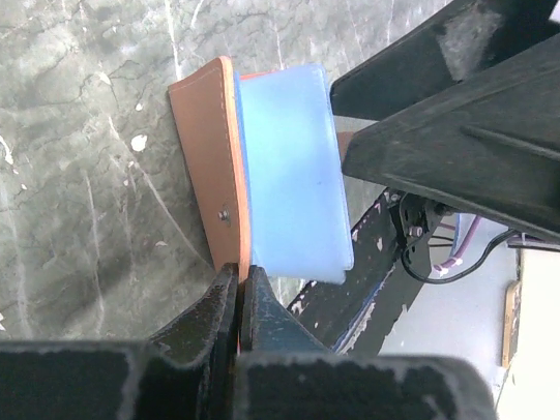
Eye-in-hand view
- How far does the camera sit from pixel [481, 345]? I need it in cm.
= 61.5
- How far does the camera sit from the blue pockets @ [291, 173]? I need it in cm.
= 14.0
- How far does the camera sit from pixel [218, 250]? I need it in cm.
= 15.5
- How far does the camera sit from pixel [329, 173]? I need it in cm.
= 14.3
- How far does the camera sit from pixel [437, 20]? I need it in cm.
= 16.1
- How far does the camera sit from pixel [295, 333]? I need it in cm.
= 8.5
